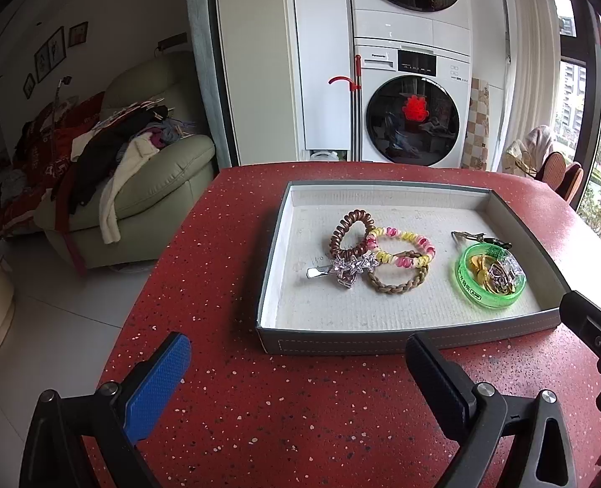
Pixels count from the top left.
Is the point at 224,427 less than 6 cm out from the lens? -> Nope
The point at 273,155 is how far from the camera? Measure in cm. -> 103.8 cm
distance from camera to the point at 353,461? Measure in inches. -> 4.4 in
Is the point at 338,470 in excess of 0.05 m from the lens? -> Yep
